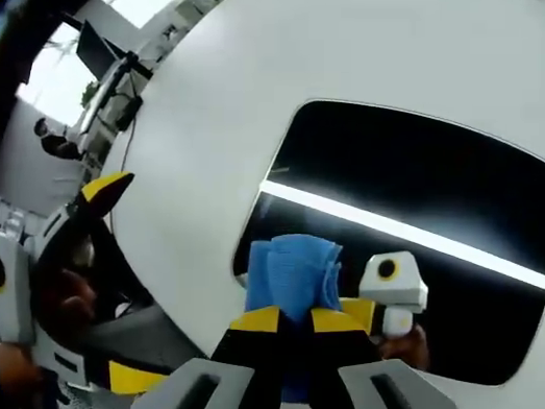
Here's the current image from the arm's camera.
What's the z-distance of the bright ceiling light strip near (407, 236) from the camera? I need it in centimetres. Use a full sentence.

Seen from the camera, the bright ceiling light strip near (407, 236) lies at a depth of 10.9cm.

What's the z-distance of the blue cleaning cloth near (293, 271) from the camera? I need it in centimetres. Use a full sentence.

Seen from the camera, the blue cleaning cloth near (293, 271) lies at a depth of 10.6cm.

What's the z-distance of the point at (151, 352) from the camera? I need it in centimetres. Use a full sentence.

Seen from the camera, the point at (151, 352) lies at a depth of 14.8cm.

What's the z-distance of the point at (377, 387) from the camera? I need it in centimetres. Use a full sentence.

Seen from the camera, the point at (377, 387) lies at a depth of 4.7cm.

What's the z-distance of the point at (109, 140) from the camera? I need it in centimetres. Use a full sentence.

Seen from the camera, the point at (109, 140) lies at a depth of 140.3cm.

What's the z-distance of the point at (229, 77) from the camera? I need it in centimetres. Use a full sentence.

Seen from the camera, the point at (229, 77) lies at a depth of 25.6cm.

